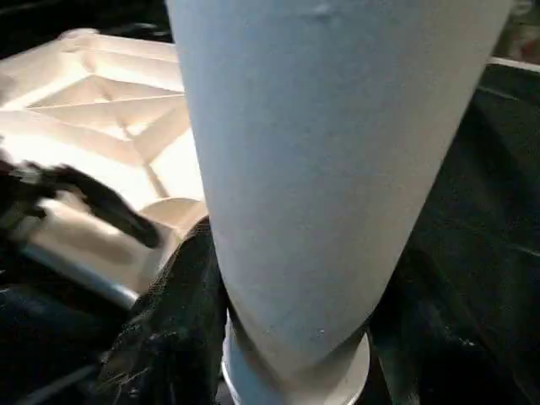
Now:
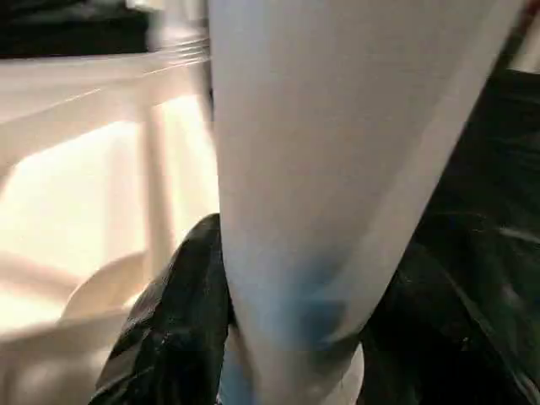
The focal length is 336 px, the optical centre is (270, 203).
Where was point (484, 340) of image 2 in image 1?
on the gripper
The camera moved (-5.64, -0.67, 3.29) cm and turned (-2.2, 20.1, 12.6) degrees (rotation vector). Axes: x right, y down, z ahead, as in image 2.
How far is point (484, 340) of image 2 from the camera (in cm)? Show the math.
Same point in image 1: it moves with the camera, so can't triangulate
Estimated depth ≈ 6.3 cm
